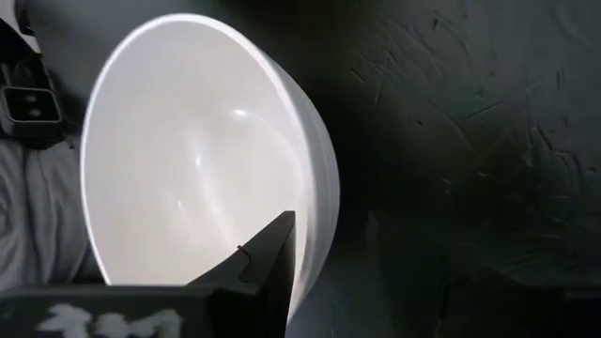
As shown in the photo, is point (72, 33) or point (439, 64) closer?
point (439, 64)

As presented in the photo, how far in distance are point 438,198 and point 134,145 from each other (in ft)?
0.552

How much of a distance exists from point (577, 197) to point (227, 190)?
17.1 cm

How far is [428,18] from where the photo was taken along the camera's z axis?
0.461 ft

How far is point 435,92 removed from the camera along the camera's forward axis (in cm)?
14.2

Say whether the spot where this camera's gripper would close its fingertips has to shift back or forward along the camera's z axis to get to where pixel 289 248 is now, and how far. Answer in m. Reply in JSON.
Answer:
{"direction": "back", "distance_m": 0.026}

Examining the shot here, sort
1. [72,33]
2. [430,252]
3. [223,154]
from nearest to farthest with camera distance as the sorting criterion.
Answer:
[430,252] < [223,154] < [72,33]

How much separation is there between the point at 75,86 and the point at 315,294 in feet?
1.107

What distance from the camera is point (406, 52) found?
5.76 inches

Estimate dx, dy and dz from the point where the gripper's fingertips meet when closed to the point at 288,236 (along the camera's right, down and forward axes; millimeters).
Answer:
(-13, 0, -27)

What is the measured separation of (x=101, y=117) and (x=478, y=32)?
19.3 cm

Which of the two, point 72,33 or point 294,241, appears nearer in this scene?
point 294,241

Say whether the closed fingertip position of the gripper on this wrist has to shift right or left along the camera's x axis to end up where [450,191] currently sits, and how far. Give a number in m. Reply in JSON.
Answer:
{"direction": "right", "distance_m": 0.060}

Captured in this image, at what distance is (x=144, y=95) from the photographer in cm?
16.4

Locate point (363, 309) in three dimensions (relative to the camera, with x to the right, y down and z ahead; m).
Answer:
(0.036, 0.079, 0.170)

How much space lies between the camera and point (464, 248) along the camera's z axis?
139 mm

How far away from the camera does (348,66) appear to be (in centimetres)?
16.1

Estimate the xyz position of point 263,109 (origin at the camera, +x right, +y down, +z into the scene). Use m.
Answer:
(-0.020, -0.033, 0.166)

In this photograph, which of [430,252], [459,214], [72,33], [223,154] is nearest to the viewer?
[430,252]

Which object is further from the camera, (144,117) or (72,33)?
(72,33)

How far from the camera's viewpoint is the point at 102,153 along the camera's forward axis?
17.0 centimetres

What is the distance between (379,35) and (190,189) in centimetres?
14.2

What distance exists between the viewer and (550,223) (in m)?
0.122

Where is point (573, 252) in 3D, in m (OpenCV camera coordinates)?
(0.112, 0.034, 0.122)

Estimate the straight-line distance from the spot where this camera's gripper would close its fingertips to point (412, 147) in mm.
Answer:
66

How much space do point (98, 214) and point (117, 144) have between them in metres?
0.041

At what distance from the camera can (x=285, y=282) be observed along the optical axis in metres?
0.081
